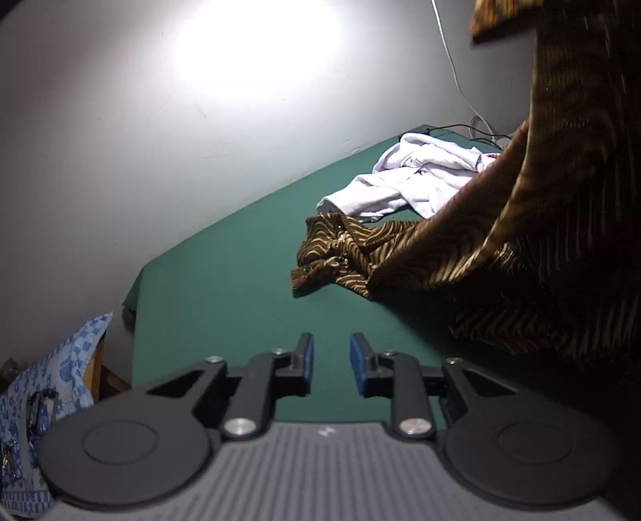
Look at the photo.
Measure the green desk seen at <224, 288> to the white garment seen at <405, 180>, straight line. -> Around 35 cm.
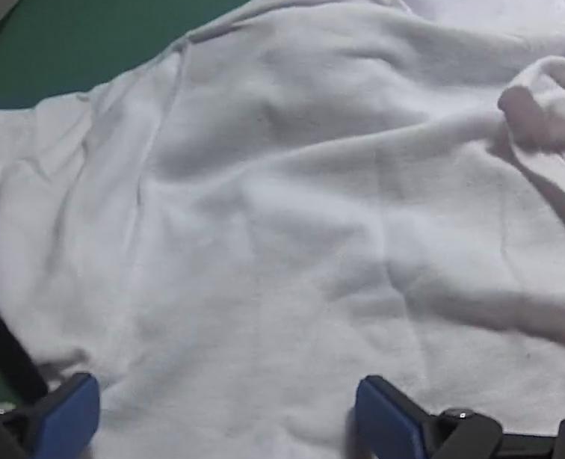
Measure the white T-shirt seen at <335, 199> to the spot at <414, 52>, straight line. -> Around 9 cm.
